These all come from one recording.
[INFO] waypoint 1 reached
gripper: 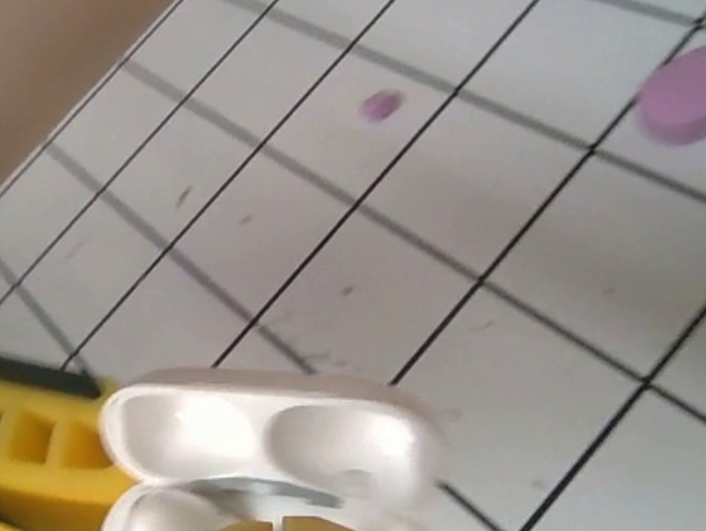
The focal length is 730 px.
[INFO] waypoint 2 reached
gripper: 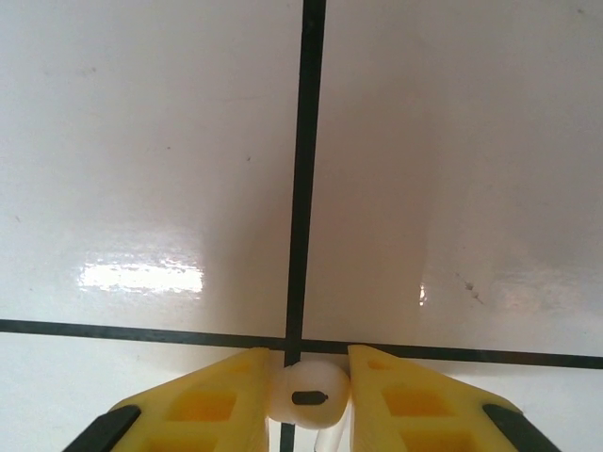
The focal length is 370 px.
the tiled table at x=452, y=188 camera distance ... 7.6 centimeters.
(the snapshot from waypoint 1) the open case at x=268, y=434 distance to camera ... 12.3 centimeters.
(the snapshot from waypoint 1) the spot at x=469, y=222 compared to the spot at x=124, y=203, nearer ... The spot at x=469, y=222.
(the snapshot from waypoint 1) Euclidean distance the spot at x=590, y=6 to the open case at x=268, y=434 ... 44.3 centimeters.
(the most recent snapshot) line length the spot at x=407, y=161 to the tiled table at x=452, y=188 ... 1.1 centimeters.
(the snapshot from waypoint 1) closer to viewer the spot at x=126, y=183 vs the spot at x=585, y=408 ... The spot at x=585, y=408.
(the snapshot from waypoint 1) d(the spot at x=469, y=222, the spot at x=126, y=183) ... 27.6 centimeters.
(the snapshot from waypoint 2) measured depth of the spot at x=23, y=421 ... 10.5 centimeters.
